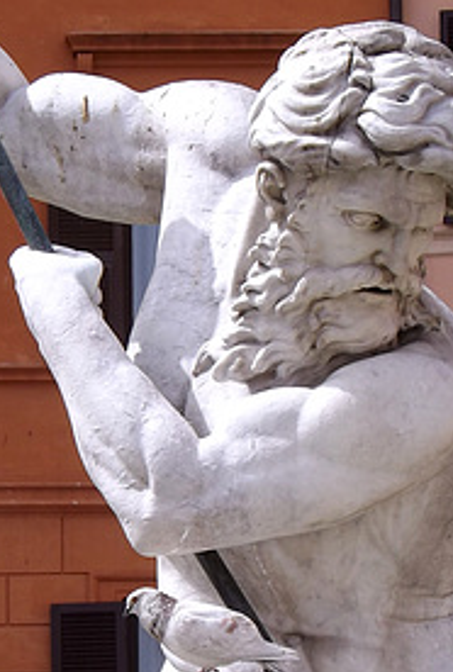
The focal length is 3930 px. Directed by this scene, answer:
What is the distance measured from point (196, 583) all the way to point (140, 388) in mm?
362

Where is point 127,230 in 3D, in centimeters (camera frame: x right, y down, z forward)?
(-61, -65, 2428)

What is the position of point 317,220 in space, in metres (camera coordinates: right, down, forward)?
(0.14, -0.18, 5.98)

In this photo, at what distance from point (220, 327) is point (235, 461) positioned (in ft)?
1.11

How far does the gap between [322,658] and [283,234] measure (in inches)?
26.0

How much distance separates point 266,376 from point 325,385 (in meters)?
0.13

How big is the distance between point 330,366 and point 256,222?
267mm

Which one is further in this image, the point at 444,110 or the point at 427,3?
the point at 427,3

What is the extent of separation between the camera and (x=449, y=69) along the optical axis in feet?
19.7

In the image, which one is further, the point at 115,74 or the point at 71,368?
the point at 115,74

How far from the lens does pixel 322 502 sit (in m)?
5.89

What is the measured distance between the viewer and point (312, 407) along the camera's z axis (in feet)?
19.4

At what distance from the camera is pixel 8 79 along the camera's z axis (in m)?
6.62

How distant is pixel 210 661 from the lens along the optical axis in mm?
5748

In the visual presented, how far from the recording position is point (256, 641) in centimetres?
578

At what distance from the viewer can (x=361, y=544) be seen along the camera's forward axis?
608 centimetres

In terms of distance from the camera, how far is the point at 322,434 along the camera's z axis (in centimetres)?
588

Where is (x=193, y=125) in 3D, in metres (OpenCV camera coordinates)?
(-0.05, -0.34, 6.43)

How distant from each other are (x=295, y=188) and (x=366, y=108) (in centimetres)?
17

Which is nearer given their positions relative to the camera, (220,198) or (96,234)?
(220,198)

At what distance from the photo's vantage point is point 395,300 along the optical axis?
6.05 meters
